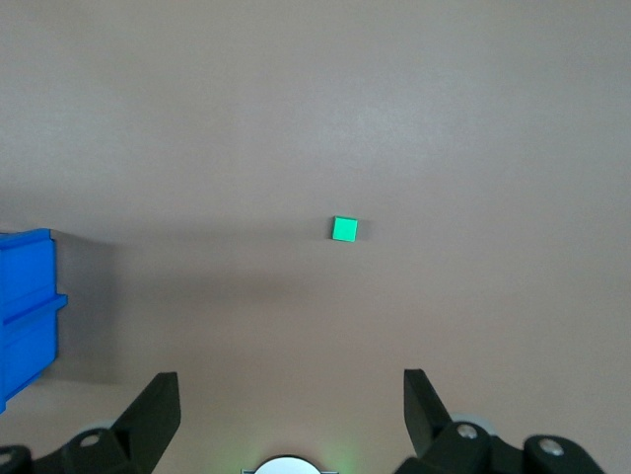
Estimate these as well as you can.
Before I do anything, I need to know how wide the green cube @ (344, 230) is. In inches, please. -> 1.5 inches
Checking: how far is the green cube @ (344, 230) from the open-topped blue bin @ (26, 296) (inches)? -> 20.1 inches
